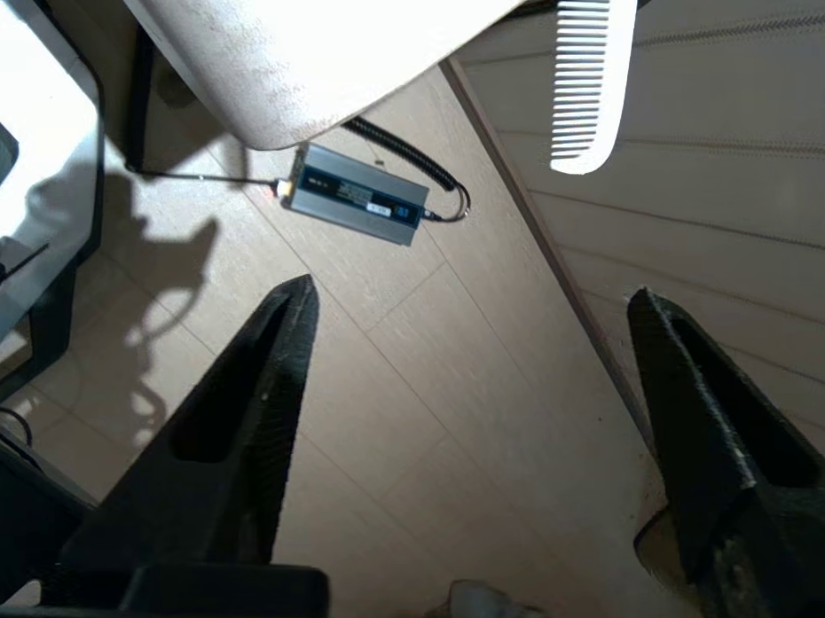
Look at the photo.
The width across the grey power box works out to 4.0 inches.
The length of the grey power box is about 8.9 inches.
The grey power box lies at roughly 35.7 inches from the camera.
